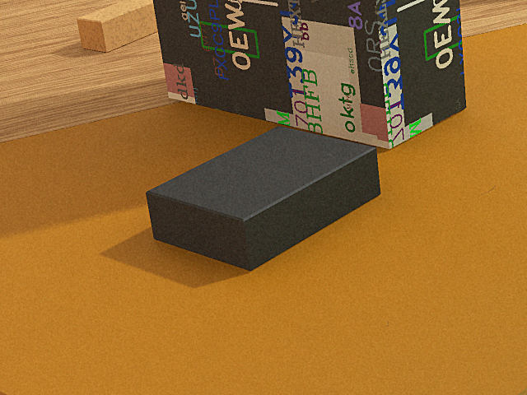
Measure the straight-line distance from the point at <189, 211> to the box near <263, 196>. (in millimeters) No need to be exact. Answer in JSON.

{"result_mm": 32}

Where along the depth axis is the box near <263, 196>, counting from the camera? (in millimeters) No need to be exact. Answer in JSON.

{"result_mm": 530}

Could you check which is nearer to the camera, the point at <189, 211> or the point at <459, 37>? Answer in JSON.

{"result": "point at <189, 211>"}

